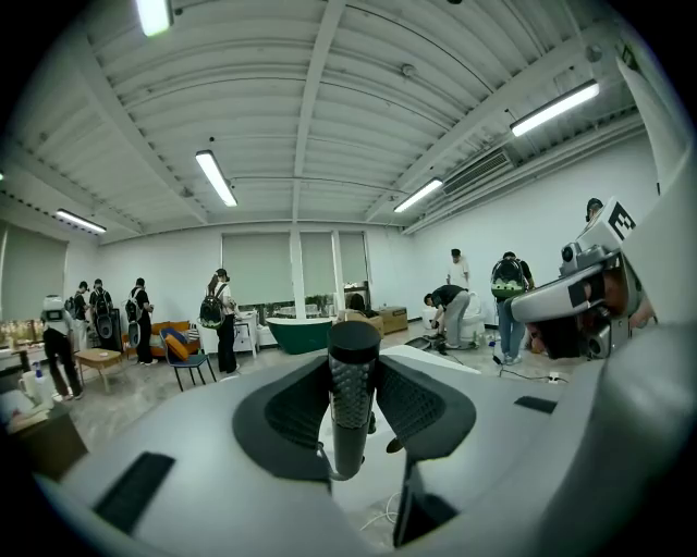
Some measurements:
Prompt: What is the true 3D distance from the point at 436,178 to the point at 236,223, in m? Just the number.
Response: 3.80

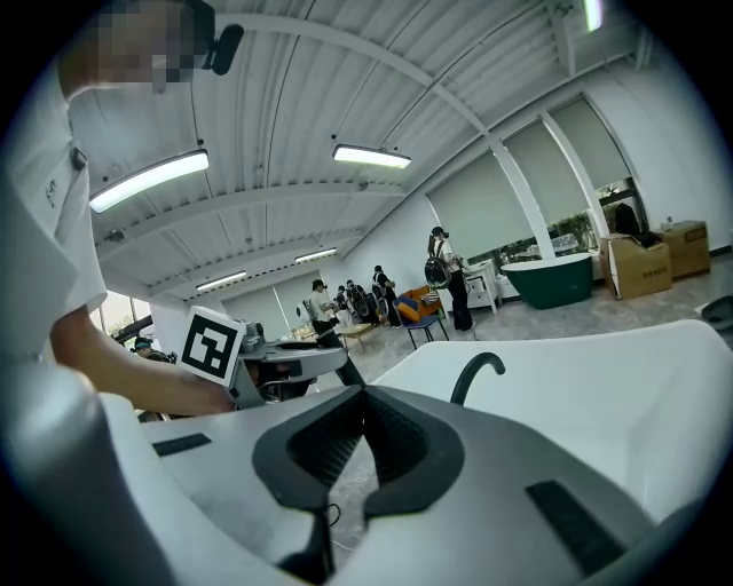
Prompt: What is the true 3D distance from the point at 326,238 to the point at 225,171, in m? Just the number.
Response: 2.73

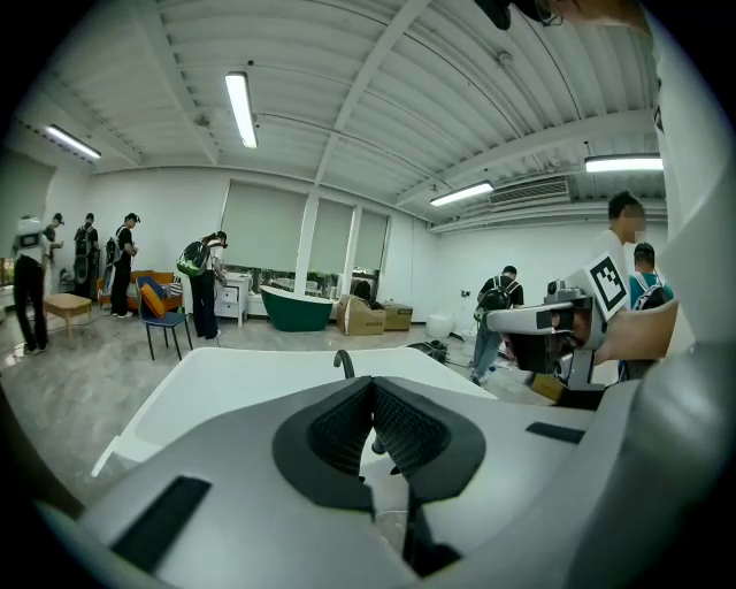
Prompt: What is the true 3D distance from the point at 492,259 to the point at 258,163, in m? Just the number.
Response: 4.62

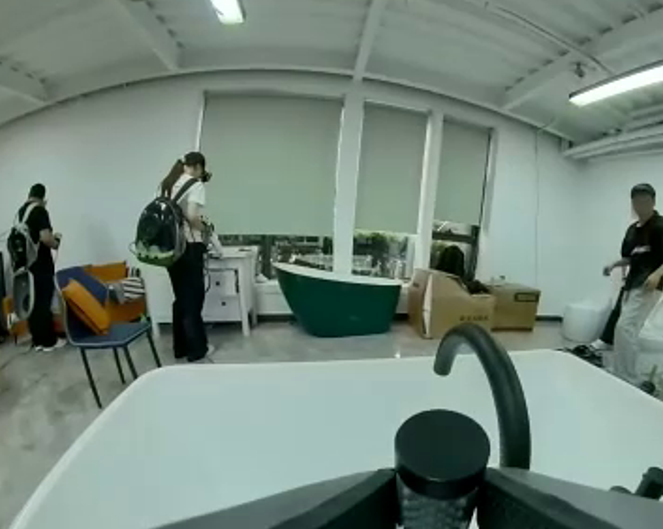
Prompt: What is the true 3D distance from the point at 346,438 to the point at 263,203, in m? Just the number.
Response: 2.80

